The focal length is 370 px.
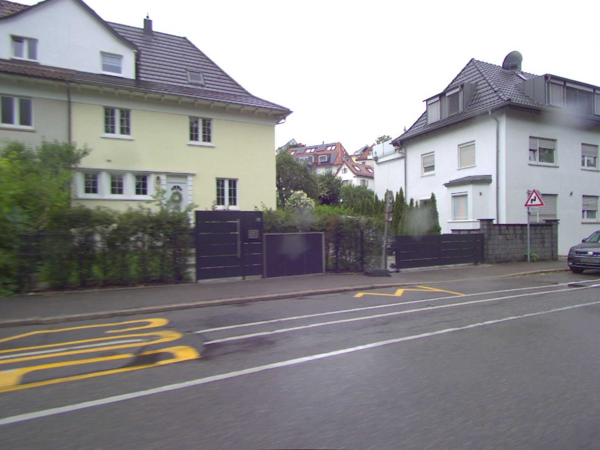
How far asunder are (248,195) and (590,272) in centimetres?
1466

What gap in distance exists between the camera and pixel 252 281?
949 centimetres

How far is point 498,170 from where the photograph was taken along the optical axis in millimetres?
18854

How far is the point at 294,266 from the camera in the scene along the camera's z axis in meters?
10.9

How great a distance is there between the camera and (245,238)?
10237mm

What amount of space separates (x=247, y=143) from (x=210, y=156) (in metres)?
2.05

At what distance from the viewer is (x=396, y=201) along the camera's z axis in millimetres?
20312

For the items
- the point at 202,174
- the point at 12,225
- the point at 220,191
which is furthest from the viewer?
the point at 220,191

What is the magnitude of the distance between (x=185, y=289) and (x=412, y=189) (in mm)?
19860

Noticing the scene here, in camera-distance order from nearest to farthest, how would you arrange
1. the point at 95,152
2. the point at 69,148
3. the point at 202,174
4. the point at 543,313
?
the point at 543,313 < the point at 69,148 < the point at 95,152 < the point at 202,174

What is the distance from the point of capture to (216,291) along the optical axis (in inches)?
318

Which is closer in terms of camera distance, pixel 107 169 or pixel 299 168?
pixel 107 169

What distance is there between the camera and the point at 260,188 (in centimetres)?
1947

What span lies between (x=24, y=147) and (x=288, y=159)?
58.7 ft

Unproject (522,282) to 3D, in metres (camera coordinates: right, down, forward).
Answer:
(6.29, 1.55, 10.29)

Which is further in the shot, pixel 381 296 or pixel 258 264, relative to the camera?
pixel 258 264

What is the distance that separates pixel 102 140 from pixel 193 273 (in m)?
10.2

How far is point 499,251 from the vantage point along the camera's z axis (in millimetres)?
15823

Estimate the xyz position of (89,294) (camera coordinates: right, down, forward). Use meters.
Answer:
(-4.44, 1.40, 7.86)

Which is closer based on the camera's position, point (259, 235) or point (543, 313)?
point (543, 313)

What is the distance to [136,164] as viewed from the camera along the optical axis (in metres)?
16.9

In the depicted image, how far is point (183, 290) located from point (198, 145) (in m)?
11.4

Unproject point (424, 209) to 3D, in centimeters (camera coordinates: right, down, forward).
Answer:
(613, -74, 1811)
